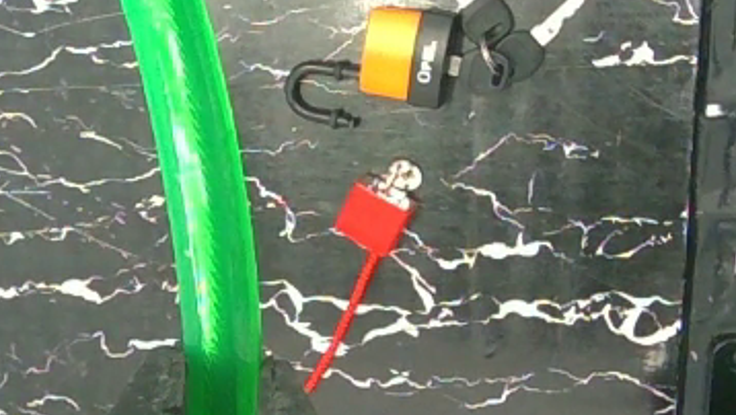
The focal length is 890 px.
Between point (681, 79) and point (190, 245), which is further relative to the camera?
point (681, 79)

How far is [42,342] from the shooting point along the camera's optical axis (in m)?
0.556

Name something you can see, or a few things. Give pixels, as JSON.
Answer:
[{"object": "green cable lock", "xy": [202, 175]}]

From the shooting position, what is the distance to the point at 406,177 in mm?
479

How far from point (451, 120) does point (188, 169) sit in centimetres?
34.8

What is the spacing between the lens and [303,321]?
0.516m

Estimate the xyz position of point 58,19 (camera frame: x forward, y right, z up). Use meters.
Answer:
(0.496, -0.177, 0.108)

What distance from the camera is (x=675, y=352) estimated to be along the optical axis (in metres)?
0.479

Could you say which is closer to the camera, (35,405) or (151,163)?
(151,163)

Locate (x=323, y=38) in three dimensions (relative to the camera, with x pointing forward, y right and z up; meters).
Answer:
(0.471, -0.025, 0.088)

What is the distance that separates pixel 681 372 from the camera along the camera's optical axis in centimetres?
48.0

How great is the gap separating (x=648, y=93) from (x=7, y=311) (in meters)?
0.402

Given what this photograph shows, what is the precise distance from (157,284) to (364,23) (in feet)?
0.651

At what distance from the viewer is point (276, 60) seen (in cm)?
47.8

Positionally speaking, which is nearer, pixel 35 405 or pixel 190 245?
pixel 190 245

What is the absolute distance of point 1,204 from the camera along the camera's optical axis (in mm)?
536

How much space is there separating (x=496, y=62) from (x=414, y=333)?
0.156m

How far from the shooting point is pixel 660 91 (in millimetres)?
447
